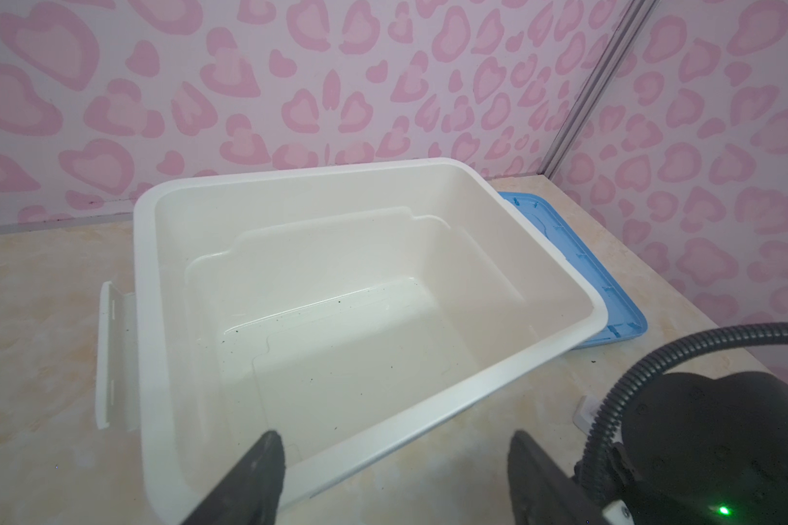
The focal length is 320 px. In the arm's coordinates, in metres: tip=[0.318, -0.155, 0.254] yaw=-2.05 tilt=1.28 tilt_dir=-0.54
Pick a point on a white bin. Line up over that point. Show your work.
White bin: at (348, 299)
Going straight down, the gripper lands: below the image
Gap right in the image ~ -0.004 m
Gap up in the image ~ 0.250 m
Image right, in the arm's axes = (cos(yaw), sin(yaw)) = (cos(-2.05), sin(-2.05)) = (-0.461, -0.887)
Image up, in the arm's axes = (-sin(yaw), cos(yaw)) = (0.887, -0.461)
Move = gap right * image right + gap up * image up = -0.004 * (-0.461, -0.887) + 0.250 * (0.887, -0.461) = (0.224, -0.112) m
Goal = tip + move = (0.318, -0.155) + (0.224, -0.112) = (0.542, -0.267) m
Distance to move = sqrt(0.224**2 + (-0.112)**2) = 0.250 m
Lined up already (within 0.02 m)? 0.250 >= 0.02, so no
